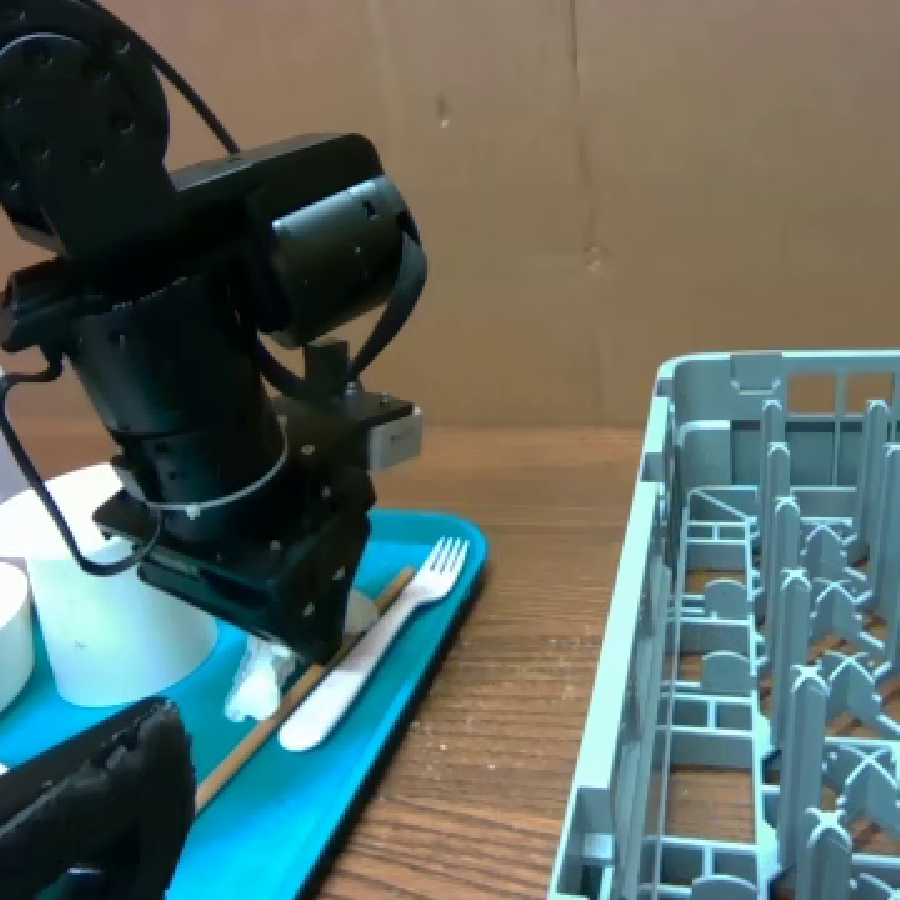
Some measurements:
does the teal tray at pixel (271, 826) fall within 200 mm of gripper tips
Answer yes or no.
No.
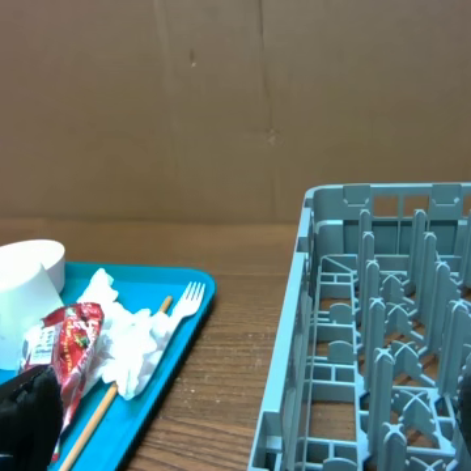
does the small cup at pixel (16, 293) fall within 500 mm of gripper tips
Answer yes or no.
Yes.
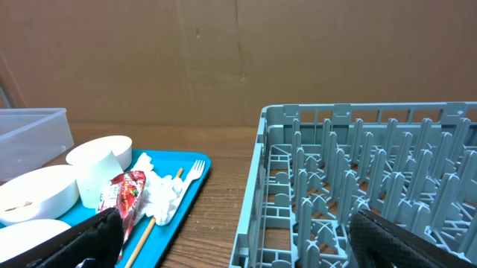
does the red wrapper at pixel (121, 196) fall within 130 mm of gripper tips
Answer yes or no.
No.
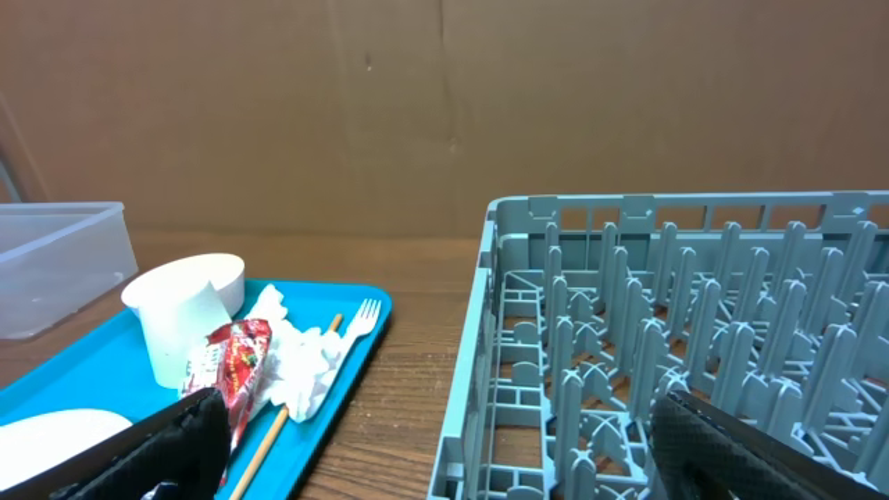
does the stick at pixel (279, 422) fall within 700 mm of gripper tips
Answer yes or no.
Yes.
